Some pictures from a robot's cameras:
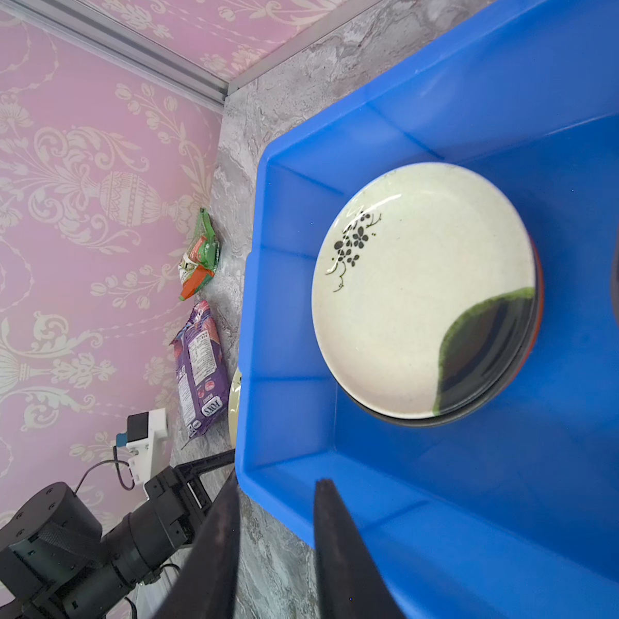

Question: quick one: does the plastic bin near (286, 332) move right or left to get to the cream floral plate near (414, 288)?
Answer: right

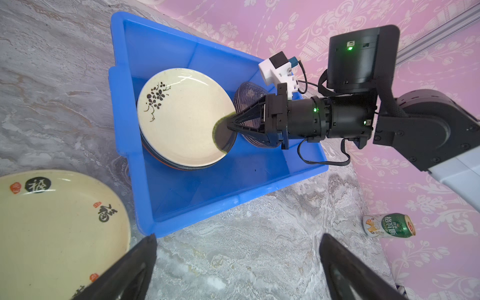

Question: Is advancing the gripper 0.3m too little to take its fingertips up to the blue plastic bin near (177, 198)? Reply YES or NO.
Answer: NO

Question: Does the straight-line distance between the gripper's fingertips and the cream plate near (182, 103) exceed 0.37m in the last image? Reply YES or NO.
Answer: NO

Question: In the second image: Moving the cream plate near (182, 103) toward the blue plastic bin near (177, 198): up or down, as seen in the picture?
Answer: down

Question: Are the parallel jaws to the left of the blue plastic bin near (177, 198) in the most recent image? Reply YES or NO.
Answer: NO

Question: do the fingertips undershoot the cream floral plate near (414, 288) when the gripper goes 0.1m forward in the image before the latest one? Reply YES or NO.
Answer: YES

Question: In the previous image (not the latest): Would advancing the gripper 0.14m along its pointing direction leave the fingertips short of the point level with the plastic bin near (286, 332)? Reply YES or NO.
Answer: YES

